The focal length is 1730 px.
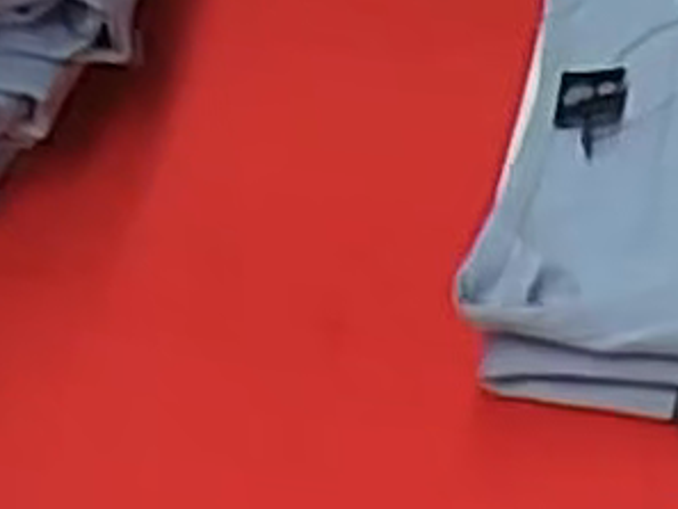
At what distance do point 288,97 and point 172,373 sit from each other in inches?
4.50

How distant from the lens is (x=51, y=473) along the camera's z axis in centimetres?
60.8

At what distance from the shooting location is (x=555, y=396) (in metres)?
0.57

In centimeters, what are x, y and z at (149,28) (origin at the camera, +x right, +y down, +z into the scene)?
(-6.9, -8.3, 66.2)

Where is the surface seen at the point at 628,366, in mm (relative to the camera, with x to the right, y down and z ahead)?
(94, 36, 555)

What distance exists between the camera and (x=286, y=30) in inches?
26.68

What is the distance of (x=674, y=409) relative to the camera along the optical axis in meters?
0.56

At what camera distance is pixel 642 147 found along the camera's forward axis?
23.41 inches

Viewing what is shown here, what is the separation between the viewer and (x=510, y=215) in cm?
57.8

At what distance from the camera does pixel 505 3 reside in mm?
655

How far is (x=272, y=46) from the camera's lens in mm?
671

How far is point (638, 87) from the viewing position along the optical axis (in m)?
0.61

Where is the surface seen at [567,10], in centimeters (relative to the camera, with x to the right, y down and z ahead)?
(8.4, -9.1, 64.1)
